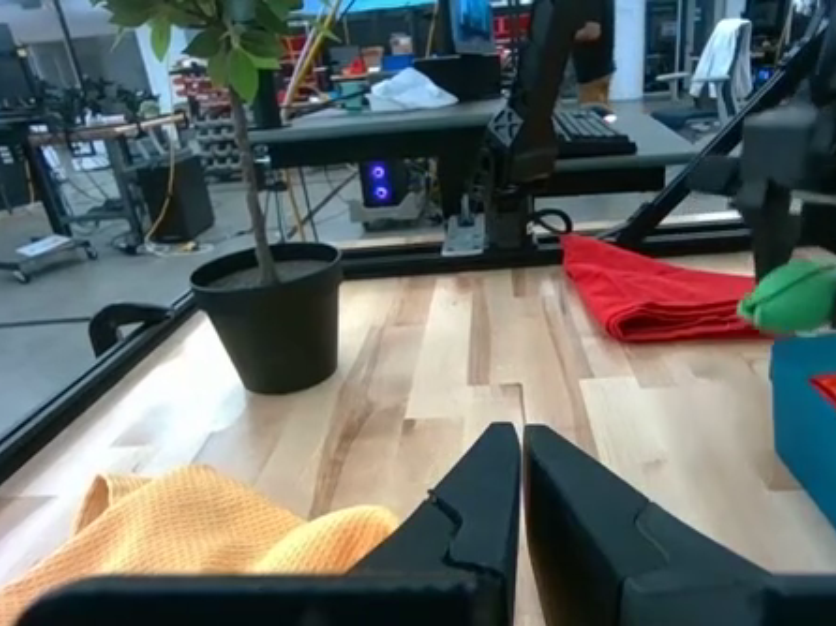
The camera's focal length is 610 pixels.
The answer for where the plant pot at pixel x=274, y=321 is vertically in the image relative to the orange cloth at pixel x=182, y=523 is up.
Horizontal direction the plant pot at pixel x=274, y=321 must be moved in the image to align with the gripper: right.
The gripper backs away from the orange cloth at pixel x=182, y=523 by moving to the right.
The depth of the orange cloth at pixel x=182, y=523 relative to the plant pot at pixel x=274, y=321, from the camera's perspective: closer.
